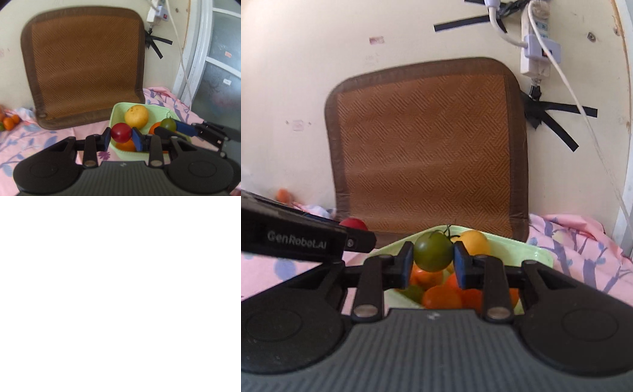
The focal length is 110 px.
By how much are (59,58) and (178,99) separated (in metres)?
0.536

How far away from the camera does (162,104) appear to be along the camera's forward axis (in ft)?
1.359

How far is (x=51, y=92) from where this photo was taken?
11.21 inches

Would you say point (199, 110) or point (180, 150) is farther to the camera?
point (199, 110)

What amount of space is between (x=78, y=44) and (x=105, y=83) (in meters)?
0.152

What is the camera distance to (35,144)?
19.0cm

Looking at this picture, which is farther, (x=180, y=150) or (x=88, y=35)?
(x=88, y=35)

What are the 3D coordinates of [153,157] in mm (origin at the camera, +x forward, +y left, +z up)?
(66, -20, -35)

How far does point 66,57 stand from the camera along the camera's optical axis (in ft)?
0.855

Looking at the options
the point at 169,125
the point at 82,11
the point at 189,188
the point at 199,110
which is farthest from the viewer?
the point at 199,110

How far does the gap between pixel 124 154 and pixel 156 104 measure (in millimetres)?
283

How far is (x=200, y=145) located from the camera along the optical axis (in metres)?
0.253

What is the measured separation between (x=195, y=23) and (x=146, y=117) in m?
0.536

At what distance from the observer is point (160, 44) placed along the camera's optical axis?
0.396m

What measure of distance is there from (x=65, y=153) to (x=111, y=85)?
0.317 m

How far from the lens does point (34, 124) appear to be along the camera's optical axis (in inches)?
9.71

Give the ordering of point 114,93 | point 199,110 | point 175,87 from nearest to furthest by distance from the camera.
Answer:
point 114,93
point 199,110
point 175,87

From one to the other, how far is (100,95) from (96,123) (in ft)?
0.341

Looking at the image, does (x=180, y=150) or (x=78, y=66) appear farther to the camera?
(x=78, y=66)

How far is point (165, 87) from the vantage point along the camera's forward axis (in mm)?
529

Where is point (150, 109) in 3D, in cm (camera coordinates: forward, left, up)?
(31.7, -7.8, -1.6)

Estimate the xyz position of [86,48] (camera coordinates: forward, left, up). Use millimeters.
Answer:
(272, 103, 153)

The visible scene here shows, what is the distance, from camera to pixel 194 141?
0.268m
